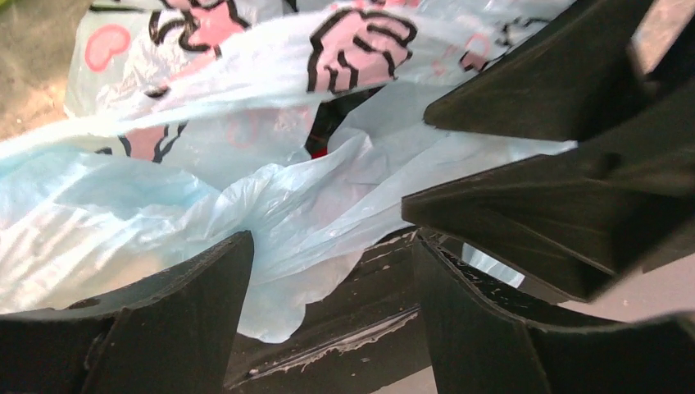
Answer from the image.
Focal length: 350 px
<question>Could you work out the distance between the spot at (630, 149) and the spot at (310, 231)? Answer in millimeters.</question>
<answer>Close to 118 mm.</answer>
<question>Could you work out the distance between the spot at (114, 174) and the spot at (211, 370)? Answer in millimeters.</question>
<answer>Close to 94 mm.</answer>
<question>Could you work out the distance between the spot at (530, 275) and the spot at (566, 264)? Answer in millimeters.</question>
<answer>Close to 14 mm.</answer>
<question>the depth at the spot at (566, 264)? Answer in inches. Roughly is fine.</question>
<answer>The camera is 5 in from the spot at (566, 264).</answer>
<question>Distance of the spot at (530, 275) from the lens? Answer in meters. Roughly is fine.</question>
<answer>Roughly 0.14 m.</answer>
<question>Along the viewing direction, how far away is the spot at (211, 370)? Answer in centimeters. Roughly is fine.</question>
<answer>The depth is 11 cm.</answer>
